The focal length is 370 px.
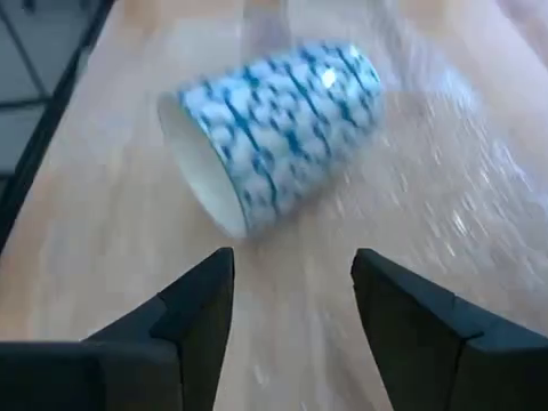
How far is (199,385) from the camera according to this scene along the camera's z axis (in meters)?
0.069

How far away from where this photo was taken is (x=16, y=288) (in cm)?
17.6

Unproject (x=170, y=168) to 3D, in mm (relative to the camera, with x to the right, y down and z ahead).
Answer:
(-61, -22, 217)

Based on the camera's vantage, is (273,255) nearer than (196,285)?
No

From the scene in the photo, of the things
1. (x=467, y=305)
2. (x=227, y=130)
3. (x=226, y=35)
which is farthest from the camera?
(x=226, y=35)

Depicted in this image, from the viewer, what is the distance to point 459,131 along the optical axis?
0.215 m

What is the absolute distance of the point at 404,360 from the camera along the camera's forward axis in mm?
76

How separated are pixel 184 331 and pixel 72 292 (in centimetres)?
14.1

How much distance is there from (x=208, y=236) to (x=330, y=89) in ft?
0.303

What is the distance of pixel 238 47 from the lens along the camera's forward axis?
0.282m

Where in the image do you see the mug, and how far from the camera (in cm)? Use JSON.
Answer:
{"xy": [271, 126], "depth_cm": 15.5}

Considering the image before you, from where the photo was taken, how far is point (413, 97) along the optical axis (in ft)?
0.768

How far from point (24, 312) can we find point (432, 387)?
178 millimetres

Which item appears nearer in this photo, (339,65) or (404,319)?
(404,319)

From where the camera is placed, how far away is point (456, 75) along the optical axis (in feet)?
0.797

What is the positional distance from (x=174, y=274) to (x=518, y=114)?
21.6 cm

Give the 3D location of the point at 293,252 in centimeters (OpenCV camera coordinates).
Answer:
(1.0, 2.3, 17.9)

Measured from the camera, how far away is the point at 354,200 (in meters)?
0.194
